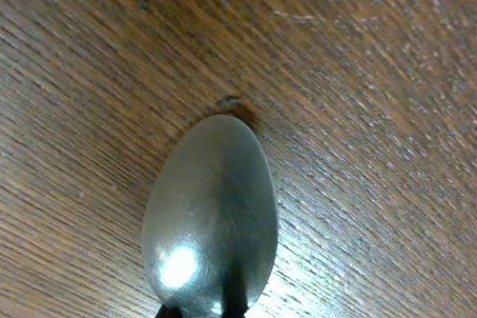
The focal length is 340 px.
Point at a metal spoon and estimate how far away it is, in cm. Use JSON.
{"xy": [210, 215], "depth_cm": 6.9}
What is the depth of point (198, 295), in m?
0.074
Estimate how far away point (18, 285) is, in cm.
9.4
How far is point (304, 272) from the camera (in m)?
0.090
